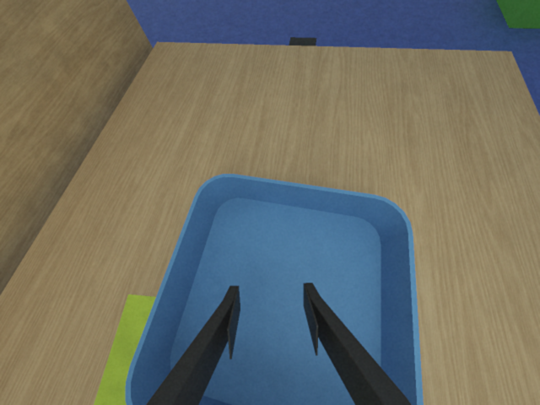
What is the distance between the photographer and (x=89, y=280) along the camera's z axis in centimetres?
34.4

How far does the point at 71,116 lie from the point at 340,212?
2.000 feet

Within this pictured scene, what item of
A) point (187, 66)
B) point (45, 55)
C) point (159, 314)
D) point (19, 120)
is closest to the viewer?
point (159, 314)

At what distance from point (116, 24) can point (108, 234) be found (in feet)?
1.787

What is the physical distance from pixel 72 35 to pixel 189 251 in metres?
0.542

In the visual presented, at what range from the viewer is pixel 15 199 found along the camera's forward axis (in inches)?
14.70

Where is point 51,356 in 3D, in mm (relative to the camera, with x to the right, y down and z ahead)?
(-333, 234, 303)

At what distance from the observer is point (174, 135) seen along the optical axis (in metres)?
0.457

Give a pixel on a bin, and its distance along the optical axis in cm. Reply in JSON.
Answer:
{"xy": [271, 274], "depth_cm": 32.2}

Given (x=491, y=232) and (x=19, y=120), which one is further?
(x=19, y=120)

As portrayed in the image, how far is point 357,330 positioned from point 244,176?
0.276m

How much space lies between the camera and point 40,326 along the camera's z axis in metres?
0.321

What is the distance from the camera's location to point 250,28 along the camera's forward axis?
194.0 centimetres

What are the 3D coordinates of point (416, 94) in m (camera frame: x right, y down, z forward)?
(0.333, -0.246, 0.453)

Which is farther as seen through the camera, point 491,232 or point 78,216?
point 78,216

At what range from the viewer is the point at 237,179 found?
309 millimetres

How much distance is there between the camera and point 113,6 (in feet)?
1.648

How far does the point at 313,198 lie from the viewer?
1.040 feet
